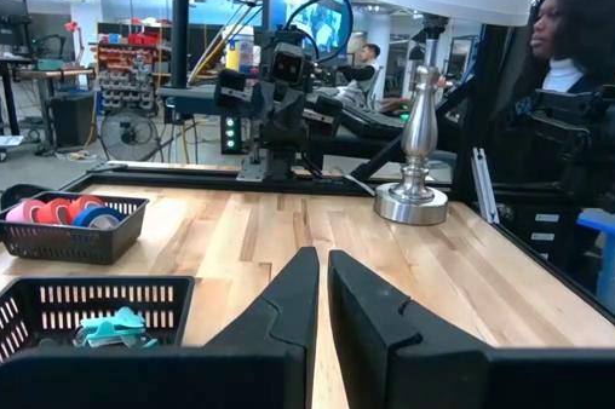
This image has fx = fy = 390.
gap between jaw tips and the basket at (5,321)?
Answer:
270 millimeters
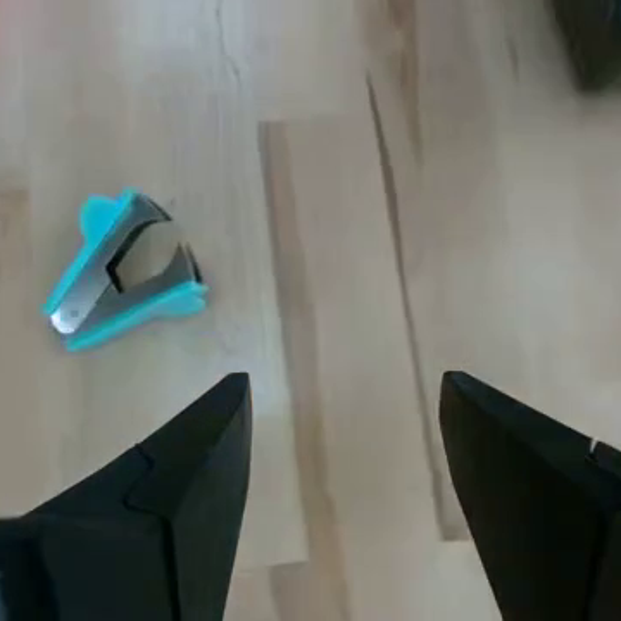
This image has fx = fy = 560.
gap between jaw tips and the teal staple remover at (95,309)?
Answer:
115 millimeters
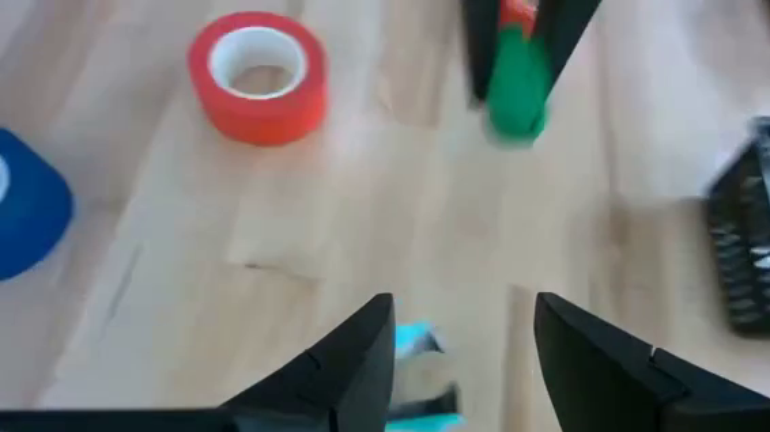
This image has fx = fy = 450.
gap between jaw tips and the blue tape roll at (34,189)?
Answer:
177 millimeters
